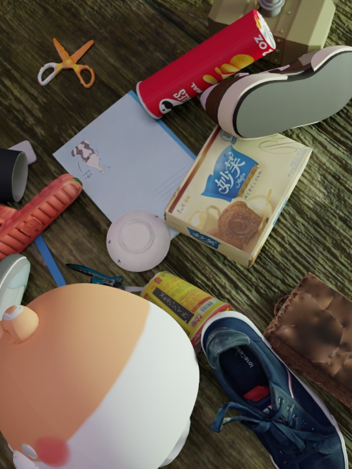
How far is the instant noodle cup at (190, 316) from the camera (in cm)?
88.8
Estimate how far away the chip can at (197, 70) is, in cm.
95.1
